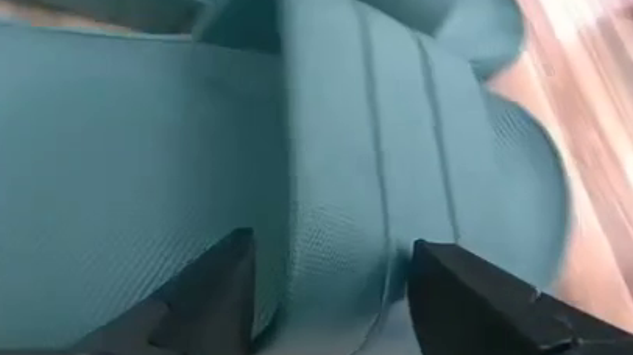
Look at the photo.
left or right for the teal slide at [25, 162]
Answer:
For the teal slide at [25, 162], it's left.
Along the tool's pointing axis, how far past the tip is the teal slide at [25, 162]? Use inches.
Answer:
Roughly 1.2 inches ahead of the tips.
